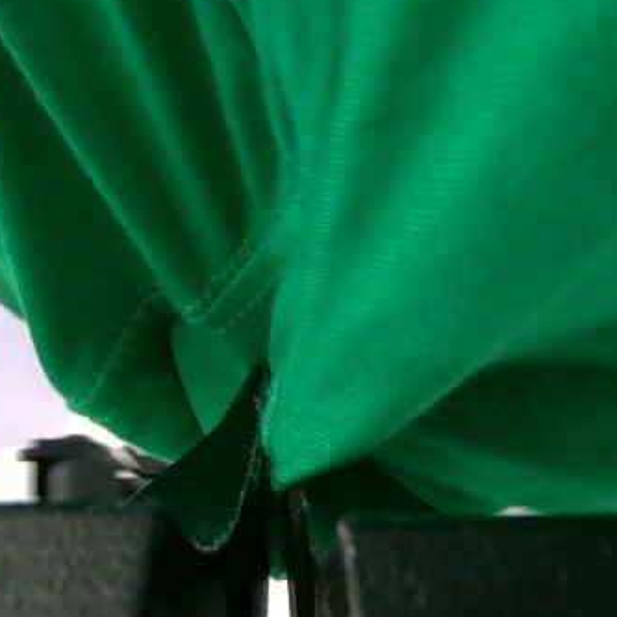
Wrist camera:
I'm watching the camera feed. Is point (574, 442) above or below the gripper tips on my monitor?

Below.

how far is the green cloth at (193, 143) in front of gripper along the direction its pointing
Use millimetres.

About 16 mm.

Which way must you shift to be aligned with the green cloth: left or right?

Left.

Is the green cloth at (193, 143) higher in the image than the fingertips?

Yes.

